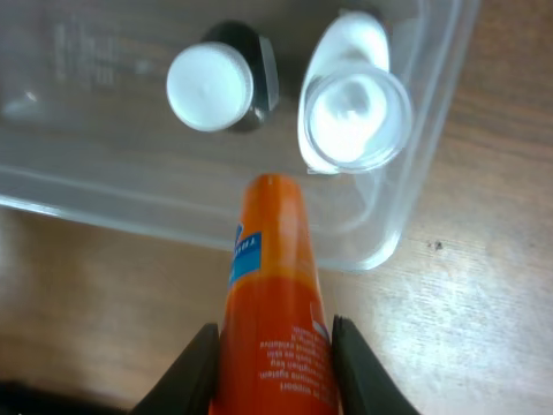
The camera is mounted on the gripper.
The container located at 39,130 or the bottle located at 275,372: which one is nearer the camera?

The bottle.

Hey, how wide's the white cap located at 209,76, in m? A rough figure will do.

Approximately 0.03 meters.

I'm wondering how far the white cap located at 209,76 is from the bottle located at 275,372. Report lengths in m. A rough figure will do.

Approximately 0.10 meters.

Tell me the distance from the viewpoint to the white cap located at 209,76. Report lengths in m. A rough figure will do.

Approximately 0.13 meters.

